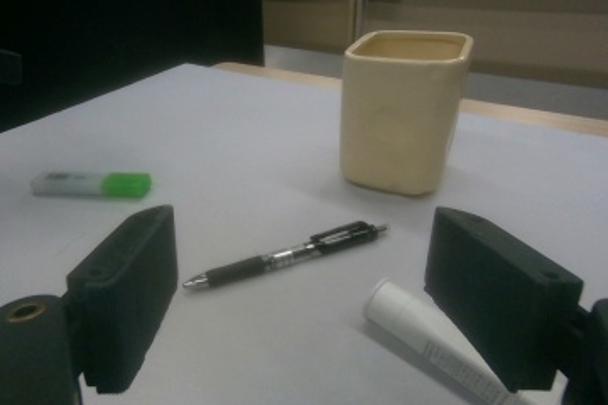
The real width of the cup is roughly eight centimetres.
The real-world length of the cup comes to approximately thirteen centimetres.
